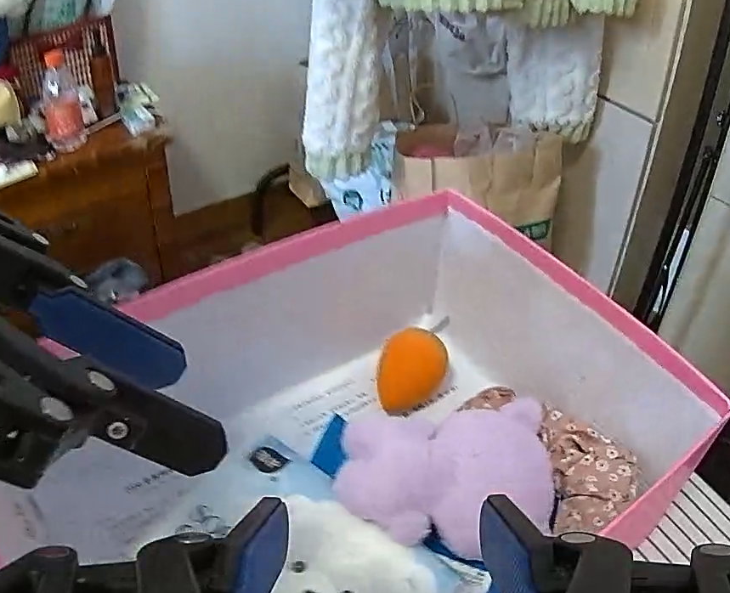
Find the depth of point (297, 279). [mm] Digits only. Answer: 332
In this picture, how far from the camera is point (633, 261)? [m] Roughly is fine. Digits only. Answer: 1.29
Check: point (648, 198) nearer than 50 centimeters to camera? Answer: nope
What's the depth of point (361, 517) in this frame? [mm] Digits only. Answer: 275
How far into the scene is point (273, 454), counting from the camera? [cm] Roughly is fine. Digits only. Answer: 30
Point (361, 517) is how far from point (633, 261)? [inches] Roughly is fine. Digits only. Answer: 47
